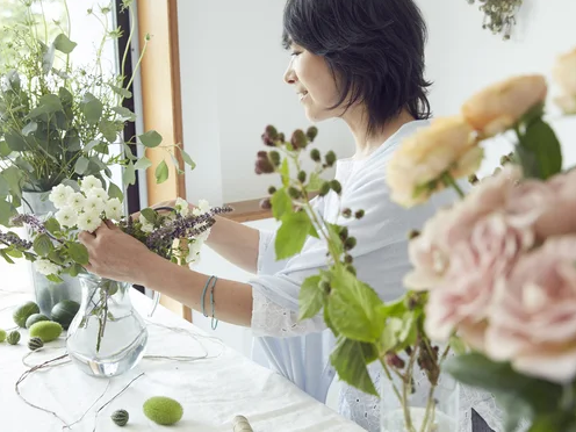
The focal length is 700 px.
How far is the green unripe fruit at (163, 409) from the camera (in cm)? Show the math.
Edge pixels: (143, 411), (183, 411)
Real size ≈ 6.0 cm
Size in the image = 183 - 143 = 40 px
Distance from the camera = focal length · real size / size in the image = 700 · 6.0 / 40 = 105.0 cm
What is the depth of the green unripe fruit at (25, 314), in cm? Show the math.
Edge pixels: (14, 323), (36, 303)
Real size ≈ 5.9 cm
Size in the image = √((36 - 14)² + (323 - 303)²) = 30 px
Distance from the camera = focal length · real size / size in the image = 700 · 5.9 / 30 = 137.7 cm
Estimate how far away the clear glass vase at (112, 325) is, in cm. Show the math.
Edge pixels: (106, 279), (106, 377)
Real size ≈ 16.3 cm
Size in the image = 377 - 279 = 98 px
Distance from the camera = focal length · real size / size in the image = 700 · 16.3 / 98 = 116.4 cm
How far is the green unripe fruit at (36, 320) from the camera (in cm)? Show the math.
Edge pixels: (25, 327), (49, 318)
Real size ≈ 5.1 cm
Size in the image = √((49 - 25)² + (327 - 318)²) = 26 px
Distance from the camera = focal length · real size / size in the image = 700 · 5.1 / 26 = 137.3 cm
